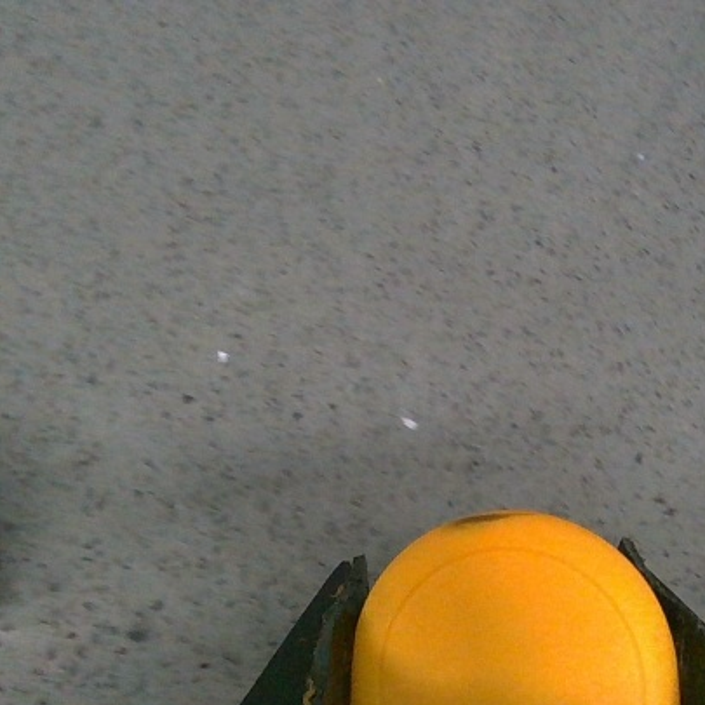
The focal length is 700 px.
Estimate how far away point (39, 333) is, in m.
0.20
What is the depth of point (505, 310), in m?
0.23
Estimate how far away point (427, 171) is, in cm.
25.0
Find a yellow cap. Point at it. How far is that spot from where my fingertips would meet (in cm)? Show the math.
Where the fingertips would meet: at (476, 574), depth ≈ 10.2 cm
Yellow cap: at (514, 700), depth ≈ 7.3 cm
Ahead = object depth − fingertip depth = 7.3 − 10.2 = -2.9 cm
Right of the fingertips ≈ 0.2 cm
Down from the fingertips ≈ 0.7 cm
Distance = √(ahead² + right² + down²) = √((-2.9)² + 0.2² + 0.7²) = 3.0 cm
